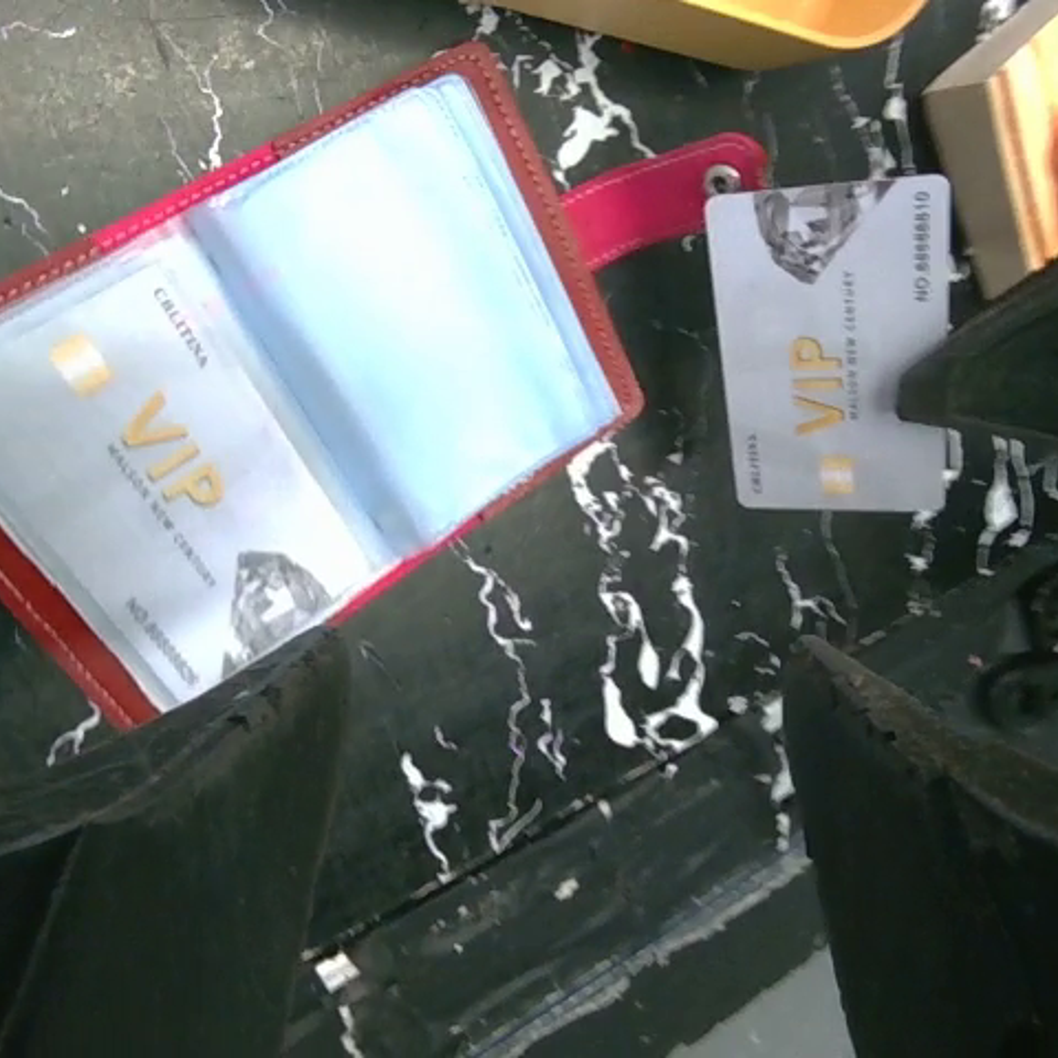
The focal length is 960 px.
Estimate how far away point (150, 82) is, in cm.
19.7
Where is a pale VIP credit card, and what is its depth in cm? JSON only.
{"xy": [832, 254], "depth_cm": 21.8}
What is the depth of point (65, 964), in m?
0.069
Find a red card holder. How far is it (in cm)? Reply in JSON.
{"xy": [644, 208], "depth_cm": 25.1}
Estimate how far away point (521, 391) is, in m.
0.242
